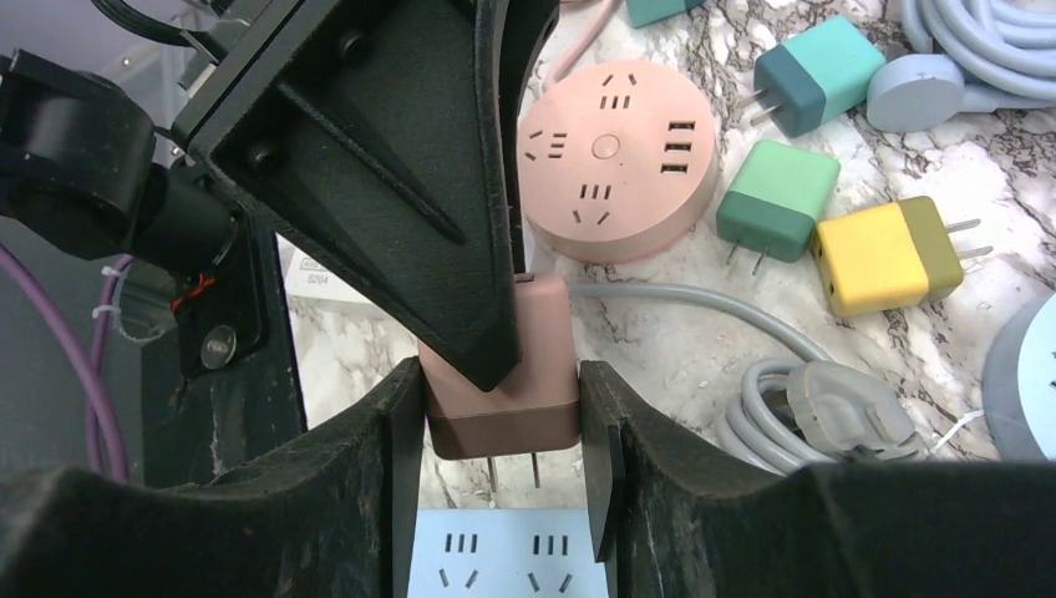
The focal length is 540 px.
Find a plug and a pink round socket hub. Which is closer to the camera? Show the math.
Plug: pixel (889, 258), depth ≈ 21.9 cm
Pink round socket hub: pixel (618, 156), depth ≈ 27.4 cm
Comparison: 21.9 < 27.4
Answer: plug
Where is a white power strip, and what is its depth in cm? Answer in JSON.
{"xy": [511, 553], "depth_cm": 23.0}
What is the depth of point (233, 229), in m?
0.378
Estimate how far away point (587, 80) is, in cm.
29.6
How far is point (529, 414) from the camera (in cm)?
14.0
